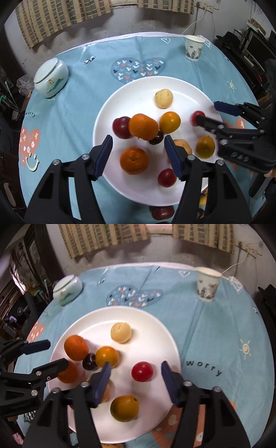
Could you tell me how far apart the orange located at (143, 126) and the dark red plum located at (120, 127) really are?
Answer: 4.6 cm
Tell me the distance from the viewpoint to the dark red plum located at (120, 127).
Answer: 16.7 cm
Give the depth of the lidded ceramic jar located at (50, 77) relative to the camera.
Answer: 21.4 cm
